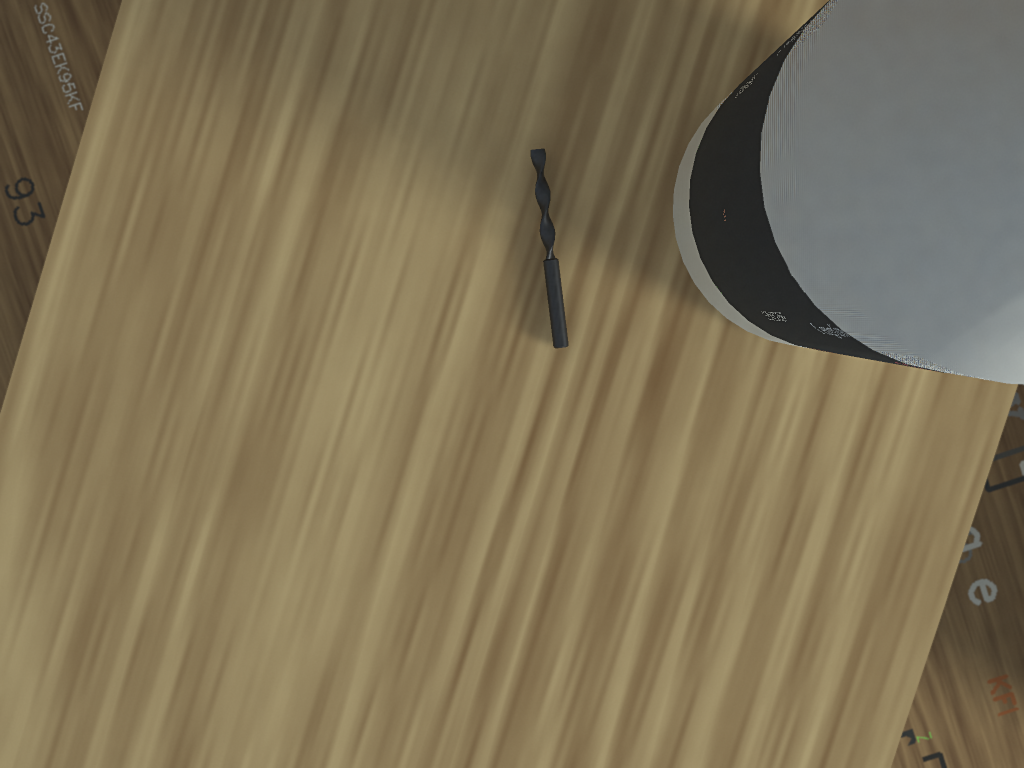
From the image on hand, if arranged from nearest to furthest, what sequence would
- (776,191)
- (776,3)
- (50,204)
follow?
(776,191) → (776,3) → (50,204)

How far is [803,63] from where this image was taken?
24.4 centimetres

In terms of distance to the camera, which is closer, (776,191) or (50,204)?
(776,191)

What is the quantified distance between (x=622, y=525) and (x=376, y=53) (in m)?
0.146

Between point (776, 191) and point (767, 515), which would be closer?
point (776, 191)

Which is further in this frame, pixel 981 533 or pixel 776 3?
pixel 981 533

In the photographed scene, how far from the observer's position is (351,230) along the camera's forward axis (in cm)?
42.4

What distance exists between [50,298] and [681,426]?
177mm

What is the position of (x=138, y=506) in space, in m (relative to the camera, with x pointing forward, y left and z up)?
(0.428, 0.104, -0.034)

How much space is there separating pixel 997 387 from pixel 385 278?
17.1 centimetres

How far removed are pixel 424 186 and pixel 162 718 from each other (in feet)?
0.542

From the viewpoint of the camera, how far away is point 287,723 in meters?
0.432

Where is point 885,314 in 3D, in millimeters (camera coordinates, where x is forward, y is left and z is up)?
(236, -57, 11)

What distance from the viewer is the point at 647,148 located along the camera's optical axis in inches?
16.63

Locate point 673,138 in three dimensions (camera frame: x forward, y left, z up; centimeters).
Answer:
(42.2, -4.4, 6.7)

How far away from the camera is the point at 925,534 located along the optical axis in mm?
428

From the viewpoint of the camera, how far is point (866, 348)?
27.9cm

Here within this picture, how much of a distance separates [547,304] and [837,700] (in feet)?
0.449

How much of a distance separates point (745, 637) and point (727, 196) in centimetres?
15.9

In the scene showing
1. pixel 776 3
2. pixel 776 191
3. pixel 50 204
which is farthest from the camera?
pixel 50 204

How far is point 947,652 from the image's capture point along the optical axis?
76.5 cm

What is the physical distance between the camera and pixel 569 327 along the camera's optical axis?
0.425m

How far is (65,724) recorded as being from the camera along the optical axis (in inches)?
16.99
